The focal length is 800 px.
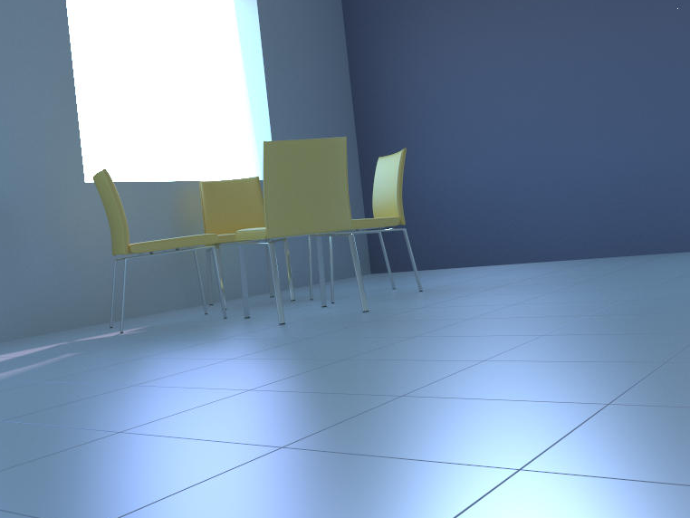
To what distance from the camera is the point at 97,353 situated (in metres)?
2.74

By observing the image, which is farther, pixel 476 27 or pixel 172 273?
pixel 476 27

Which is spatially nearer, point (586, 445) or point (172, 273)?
point (586, 445)

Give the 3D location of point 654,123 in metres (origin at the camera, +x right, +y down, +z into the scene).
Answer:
(1.82, -0.80, 4.73)

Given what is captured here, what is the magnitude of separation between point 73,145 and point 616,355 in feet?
9.92

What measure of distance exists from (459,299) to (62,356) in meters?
1.55

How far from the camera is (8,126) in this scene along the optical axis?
3649 mm

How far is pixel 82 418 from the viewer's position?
64.3 inches

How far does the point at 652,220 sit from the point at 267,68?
2.56 meters

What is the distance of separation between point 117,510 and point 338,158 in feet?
7.44

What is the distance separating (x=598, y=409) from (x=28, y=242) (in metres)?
3.07

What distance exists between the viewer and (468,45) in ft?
17.6

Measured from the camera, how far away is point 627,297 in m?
2.75

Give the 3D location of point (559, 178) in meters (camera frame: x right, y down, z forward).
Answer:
(1.35, -0.51, 5.10)

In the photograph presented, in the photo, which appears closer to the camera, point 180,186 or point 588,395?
point 588,395

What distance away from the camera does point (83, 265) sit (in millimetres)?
3939

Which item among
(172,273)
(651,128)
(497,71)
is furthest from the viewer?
(497,71)

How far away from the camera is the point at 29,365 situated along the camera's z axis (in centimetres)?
262

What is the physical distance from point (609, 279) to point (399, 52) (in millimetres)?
2788

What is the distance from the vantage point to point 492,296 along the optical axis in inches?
129

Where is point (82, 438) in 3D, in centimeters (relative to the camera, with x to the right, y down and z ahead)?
(-47, 32, 145)

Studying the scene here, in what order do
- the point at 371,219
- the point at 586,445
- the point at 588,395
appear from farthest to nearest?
1. the point at 371,219
2. the point at 588,395
3. the point at 586,445

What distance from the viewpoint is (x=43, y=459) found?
1.32 m
